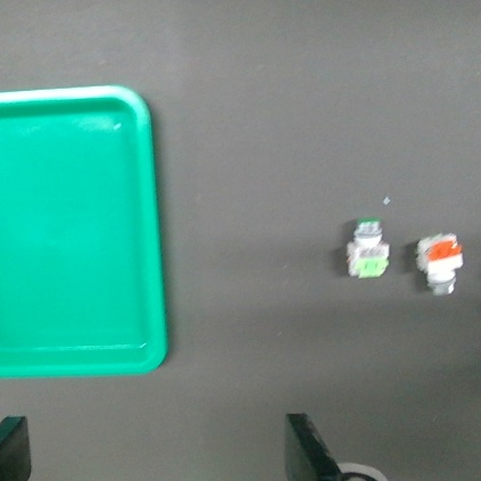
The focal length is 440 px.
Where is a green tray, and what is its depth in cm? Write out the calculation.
Pixel: (46, 226)
Opposite edges: (26, 91), (46, 377)
Size in pixels = sqrt((46 - 26)^2 + (377 - 91)^2) = 287 px
True size: about 34.0 cm
Depth = focal length * true size / size in pixels = 440 * 34.0 / 287 = 52.1 cm
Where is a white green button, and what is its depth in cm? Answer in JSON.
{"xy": [368, 249], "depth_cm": 49.0}
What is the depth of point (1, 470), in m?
0.13
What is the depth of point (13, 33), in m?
0.47
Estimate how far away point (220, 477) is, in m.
0.63
